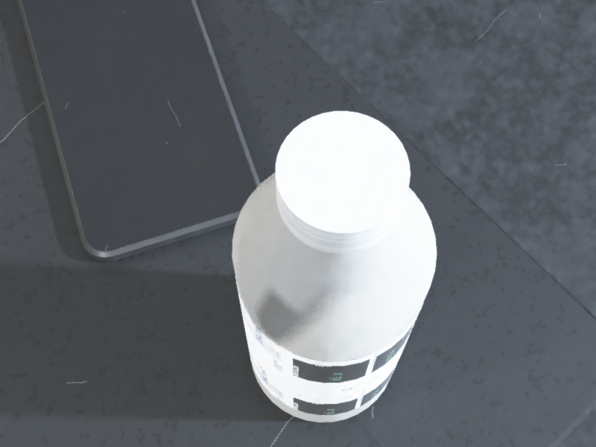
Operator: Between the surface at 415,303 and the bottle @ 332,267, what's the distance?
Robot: 1.3 inches
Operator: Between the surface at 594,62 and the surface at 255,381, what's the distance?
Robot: 35.9 inches
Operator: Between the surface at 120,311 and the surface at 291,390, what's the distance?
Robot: 3.6 inches
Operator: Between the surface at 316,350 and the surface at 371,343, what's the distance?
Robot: 0.6 inches
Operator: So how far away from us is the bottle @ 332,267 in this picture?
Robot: 8.6 inches
